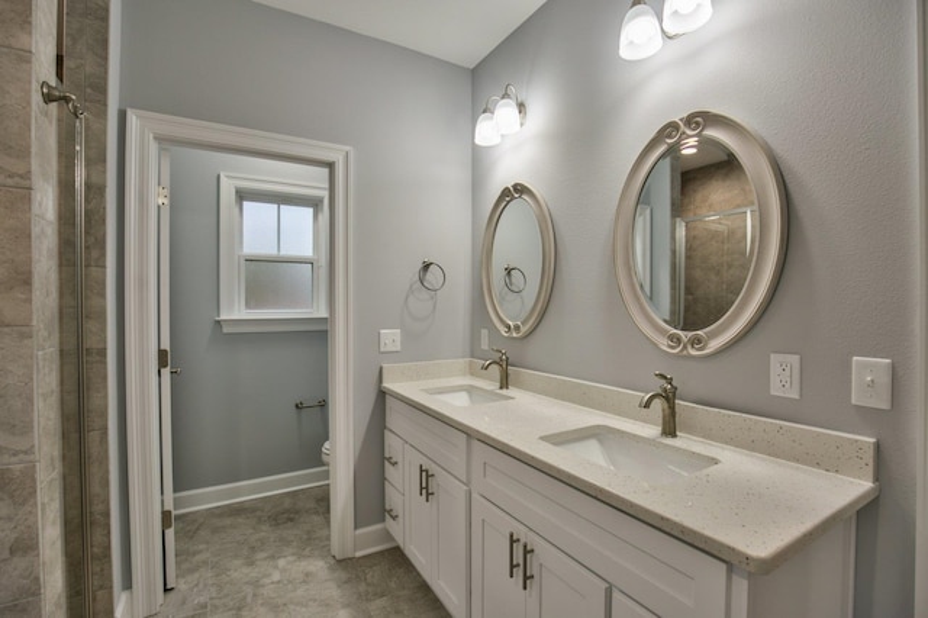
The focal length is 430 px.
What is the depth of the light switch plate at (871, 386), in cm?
101.6
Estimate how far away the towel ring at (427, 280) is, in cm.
244.3
